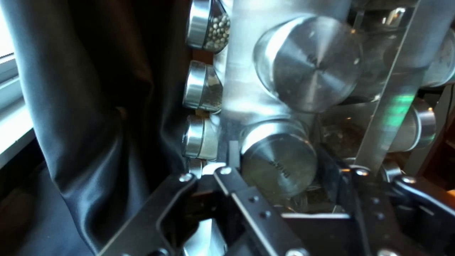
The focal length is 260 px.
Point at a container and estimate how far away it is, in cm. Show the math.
Location: (203, 93)
Endpoints: (200, 109), (208, 64)
Span in the image = √((208 - 200)² + (109 - 64)²) = 46 px
Actual span ≈ 3.8 cm
Distance = focal length × actual span / span in the image = 260 × 3.8 / 46 = 21.5 cm
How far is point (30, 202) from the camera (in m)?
0.301
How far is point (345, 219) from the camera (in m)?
0.095
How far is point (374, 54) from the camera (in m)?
0.190
